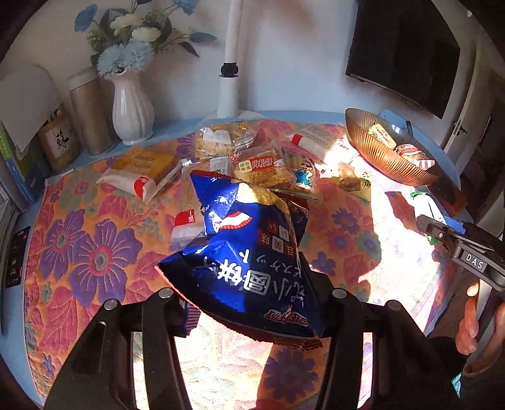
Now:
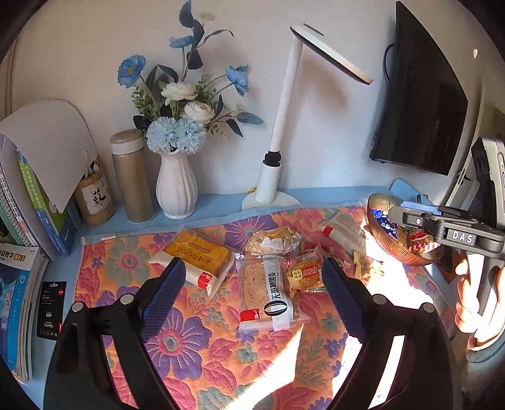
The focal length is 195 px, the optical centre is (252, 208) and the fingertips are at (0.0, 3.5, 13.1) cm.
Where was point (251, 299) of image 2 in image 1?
[188, 200]
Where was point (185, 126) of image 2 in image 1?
[131, 47]
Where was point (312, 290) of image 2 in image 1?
[268, 188]
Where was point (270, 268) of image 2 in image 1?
[216, 166]
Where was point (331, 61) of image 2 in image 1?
out of view
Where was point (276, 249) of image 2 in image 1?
[223, 144]
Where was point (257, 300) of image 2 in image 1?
[194, 200]
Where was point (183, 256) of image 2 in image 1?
[127, 167]
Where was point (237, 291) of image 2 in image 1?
[179, 197]
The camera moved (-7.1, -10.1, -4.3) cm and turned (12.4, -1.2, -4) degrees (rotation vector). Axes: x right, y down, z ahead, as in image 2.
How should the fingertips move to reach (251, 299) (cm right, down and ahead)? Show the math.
Match in image 1: (188, 200)
Lens distortion: too large to triangulate
Depth by eye: about 26.6 cm
Right of the camera: about -0.2 cm
Down from the camera: about 13.6 cm
Offset = (right, down, depth) - fingertips = (-0.2, 13.6, 26.6) - (0.0, 3.5, 13.1) = (-0.2, 10.1, 13.5) cm
If I closed now, would that point be between the fingertips? no
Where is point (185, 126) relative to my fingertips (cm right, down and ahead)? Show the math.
Match in image 1: (131, 47)
Lens distortion: too large to triangulate
Depth by eye: about 30.0 cm
Right of the camera: about -11.5 cm
Down from the camera: about -14.0 cm
Offset = (right, down, depth) - fingertips = (-11.5, -14.0, 30.0) - (0.0, 3.5, 13.1) = (-11.5, -17.5, 16.9) cm
If I closed now, would that point be between the fingertips? no
